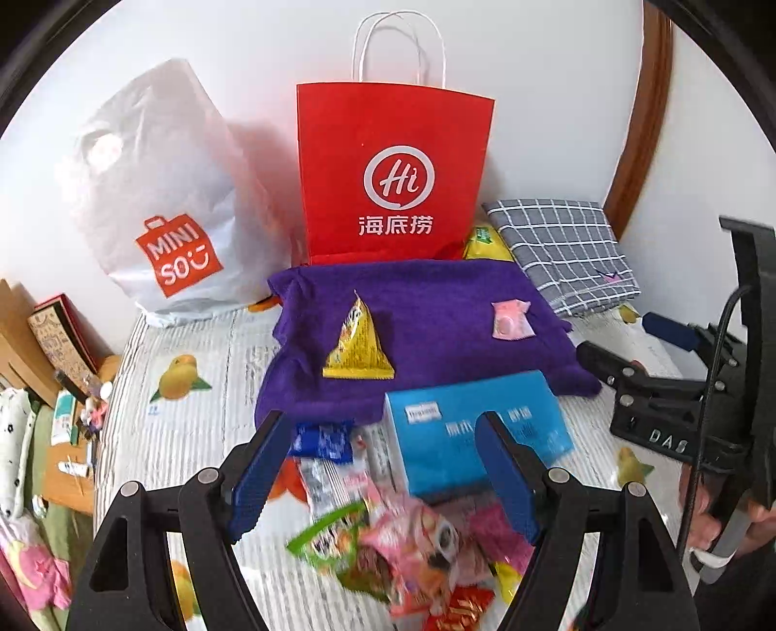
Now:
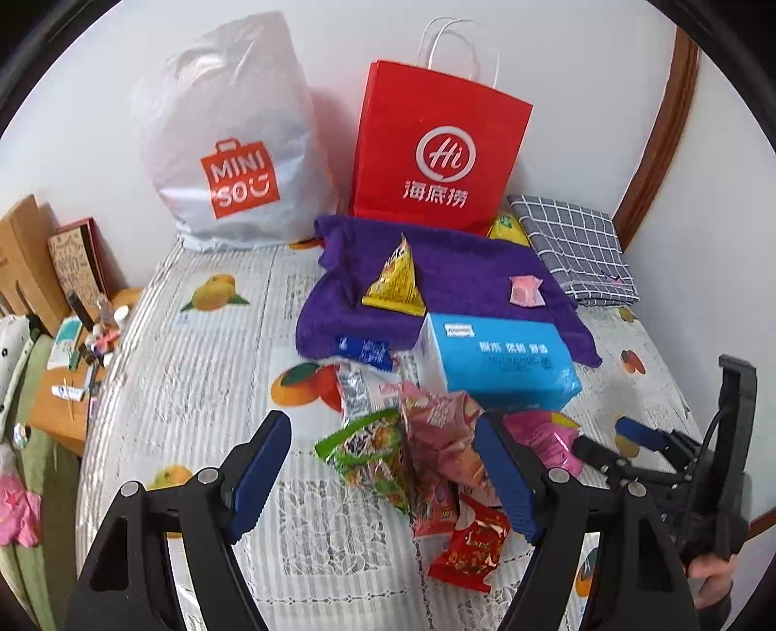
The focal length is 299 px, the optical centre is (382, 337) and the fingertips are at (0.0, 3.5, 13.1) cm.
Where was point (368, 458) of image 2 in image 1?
[335, 561]
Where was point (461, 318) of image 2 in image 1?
[426, 393]
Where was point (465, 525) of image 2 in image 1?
[437, 612]
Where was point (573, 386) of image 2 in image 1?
[563, 448]
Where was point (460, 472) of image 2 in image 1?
[417, 583]
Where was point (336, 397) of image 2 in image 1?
[302, 491]
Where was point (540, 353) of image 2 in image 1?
[521, 419]
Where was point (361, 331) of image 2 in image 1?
[320, 415]
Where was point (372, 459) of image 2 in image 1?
[338, 562]
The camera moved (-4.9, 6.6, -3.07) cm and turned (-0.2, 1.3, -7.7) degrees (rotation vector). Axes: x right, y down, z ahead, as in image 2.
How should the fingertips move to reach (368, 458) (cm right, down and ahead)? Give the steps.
Match in image 1: (335, 561)
Lens distortion: too large to triangulate
Estimated depth ≈ 19.6 cm
Right of the camera ≈ -0.9 cm
Down from the camera ≈ 8.4 cm
From the fingertips = (right, down, depth) - fingertips = (-0.9, 8.4, 19.6) - (0.0, 3.5, 13.1) = (-0.9, 4.9, 6.5) cm
Between the fingers? no
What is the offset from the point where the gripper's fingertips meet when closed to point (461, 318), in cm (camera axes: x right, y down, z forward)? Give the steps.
Match in image 1: (426, 393)
Lens distortion: small
With the camera's turn undone = (426, 393) rotated by (0.2, -1.3, 7.7) degrees = (411, 397)
Disparity in y = 397 - 318 = 79 px
Pixels from centre = 397 - 337 = 60 px
Depth = (focal length × move down - pixels from centre × move ahead) / disparity = (299 × 6.6 - 60 × (-3.07)) / 79 = (1973.4 - (-184.2)) / 79 = 2157.6 / 79 = 27.3 cm
Right of the camera ≈ 7.5 cm
Down from the camera ≈ -1.8 cm
From the fingertips = (right, down, depth) - fingertips = (7.5, -1.8, 27.3) - (0.0, 3.5, 13.1) = (7.5, -5.3, 14.2) cm
Between the fingers? no
